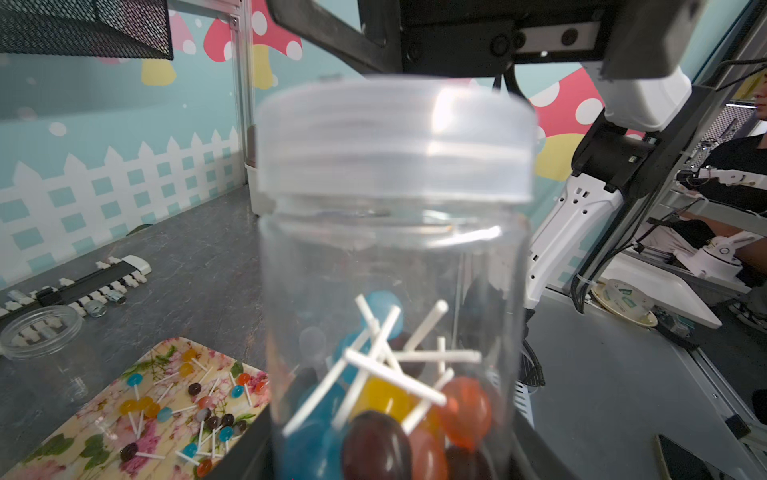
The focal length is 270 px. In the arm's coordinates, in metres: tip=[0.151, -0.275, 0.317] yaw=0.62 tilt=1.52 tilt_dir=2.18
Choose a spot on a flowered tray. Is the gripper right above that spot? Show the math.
Flowered tray: at (81, 449)
Where the gripper would land: (387, 384)
Error right in the picture ≈ -0.271 m
Error up in the picture ≈ 0.082 m, ignoring height (the point only appears below the landing spot because of the viewpoint)
Picture right, in the arm's axes = (cos(yaw), sin(yaw)) = (cos(0.62), sin(0.62)) = (0.814, 0.581)
Picture up, in the arm's axes = (-sin(yaw), cos(yaw)) = (-0.581, 0.814)
Move = error right · picture right + error up · picture up = -0.271 · (0.814, 0.581) + 0.082 · (-0.581, 0.814) = (-0.268, -0.091) m
Goal = tip + move = (0.151, -0.275) + (-0.268, -0.091) = (-0.117, -0.366) m
Length of the move = √((-0.268)² + (-0.091)²) = 0.283 m
Lined up (within 0.02 m)? 0.283 ≥ 0.02, so no
